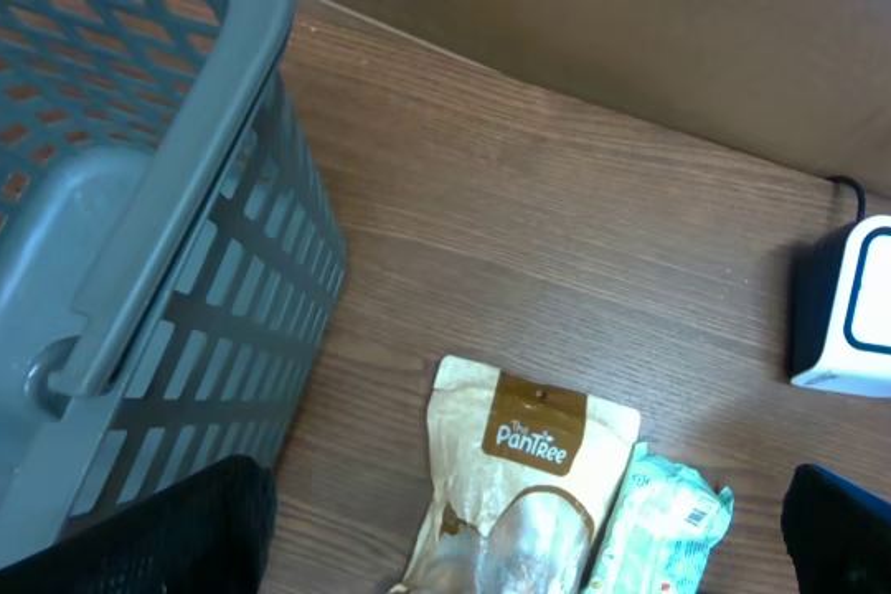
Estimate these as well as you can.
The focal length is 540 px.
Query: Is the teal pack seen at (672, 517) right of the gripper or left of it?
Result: right
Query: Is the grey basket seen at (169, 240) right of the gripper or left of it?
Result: left
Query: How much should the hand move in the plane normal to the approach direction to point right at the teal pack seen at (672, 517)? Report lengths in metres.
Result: right by 0.103 metres, then down by 0.229 metres
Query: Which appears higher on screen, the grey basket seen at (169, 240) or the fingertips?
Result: the grey basket seen at (169, 240)
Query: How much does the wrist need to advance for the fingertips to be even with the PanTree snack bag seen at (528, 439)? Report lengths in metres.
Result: 0.217 metres
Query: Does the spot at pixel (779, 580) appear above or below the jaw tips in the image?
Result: below
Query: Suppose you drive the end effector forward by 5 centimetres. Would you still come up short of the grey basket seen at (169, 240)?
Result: yes
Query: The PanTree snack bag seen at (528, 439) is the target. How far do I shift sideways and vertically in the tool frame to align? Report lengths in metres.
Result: right by 0.003 metres, then down by 0.176 metres
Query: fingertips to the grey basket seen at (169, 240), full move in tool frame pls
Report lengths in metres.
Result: left by 0.098 metres, then up by 0.022 metres, then forward by 0.069 metres
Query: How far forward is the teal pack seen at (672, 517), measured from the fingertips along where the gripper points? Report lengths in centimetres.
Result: 19.7 centimetres
